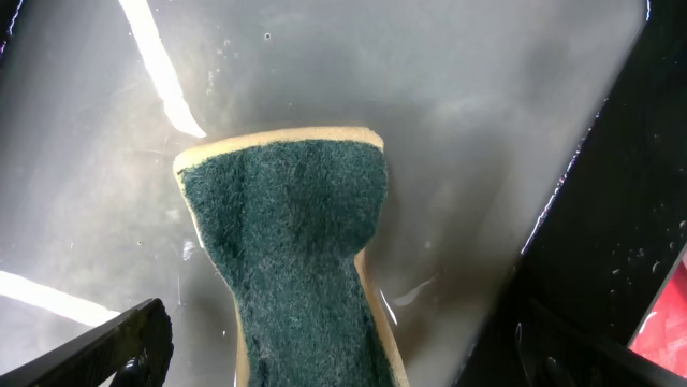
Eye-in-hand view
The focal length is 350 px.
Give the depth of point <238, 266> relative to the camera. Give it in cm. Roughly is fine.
9

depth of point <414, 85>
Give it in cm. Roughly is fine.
11

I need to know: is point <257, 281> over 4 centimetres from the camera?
Yes

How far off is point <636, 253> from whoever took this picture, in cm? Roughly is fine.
9

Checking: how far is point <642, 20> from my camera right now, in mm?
118

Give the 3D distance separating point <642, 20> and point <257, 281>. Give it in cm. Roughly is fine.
15

